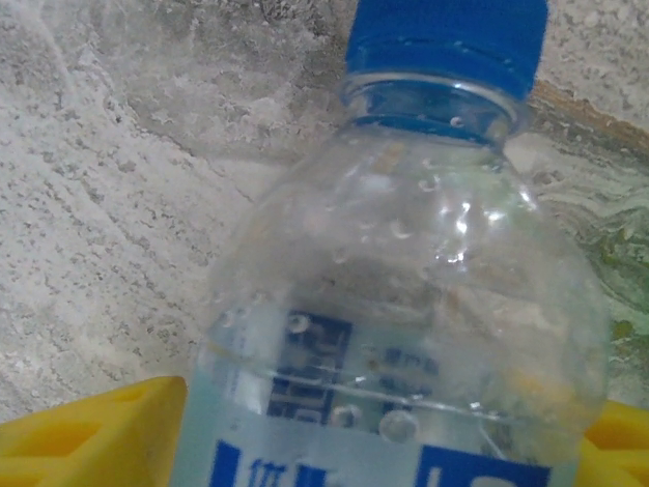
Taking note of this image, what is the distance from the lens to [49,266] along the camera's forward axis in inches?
3.88

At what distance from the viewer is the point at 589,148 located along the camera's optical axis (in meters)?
0.102

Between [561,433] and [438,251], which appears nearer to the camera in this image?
[561,433]

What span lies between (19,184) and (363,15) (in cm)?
8.9

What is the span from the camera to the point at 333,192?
0.092 m

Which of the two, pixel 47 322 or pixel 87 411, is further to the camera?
pixel 47 322

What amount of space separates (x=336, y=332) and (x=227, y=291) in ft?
0.144

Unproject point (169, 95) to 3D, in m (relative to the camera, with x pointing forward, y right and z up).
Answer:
(0.098, -0.037, 0.036)

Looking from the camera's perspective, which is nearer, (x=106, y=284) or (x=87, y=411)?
(x=87, y=411)

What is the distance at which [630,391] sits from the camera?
10.5 cm

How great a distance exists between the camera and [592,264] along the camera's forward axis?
103 mm

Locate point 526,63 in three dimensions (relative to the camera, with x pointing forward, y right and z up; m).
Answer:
(0.080, 0.040, 0.036)

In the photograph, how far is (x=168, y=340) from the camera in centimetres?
10.1

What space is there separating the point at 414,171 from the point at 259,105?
0.133 ft

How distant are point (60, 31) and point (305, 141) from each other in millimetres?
63

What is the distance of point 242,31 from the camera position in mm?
98

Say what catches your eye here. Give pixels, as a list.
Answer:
- clear blue-capped bottle (405, 307)

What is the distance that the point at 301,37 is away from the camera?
0.322 ft
